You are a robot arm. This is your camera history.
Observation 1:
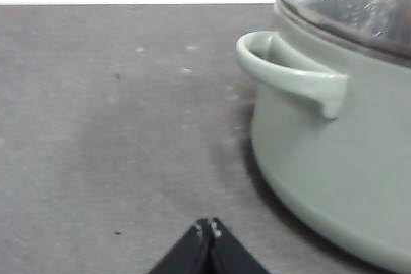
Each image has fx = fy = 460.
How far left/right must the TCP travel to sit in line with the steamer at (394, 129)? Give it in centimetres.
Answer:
Right by 8.9 centimeters
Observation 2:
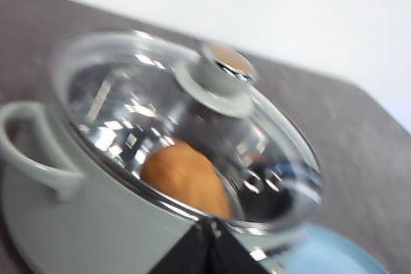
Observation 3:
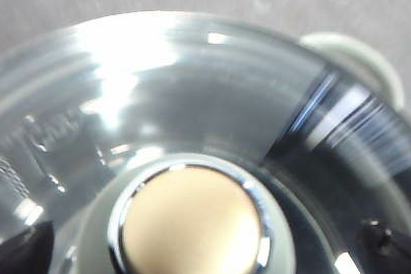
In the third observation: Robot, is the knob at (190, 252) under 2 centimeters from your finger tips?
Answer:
Yes
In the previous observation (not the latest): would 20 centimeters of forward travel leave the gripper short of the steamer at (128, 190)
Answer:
No
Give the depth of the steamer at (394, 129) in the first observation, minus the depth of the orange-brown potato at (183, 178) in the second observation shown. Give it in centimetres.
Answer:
-14.7 centimeters
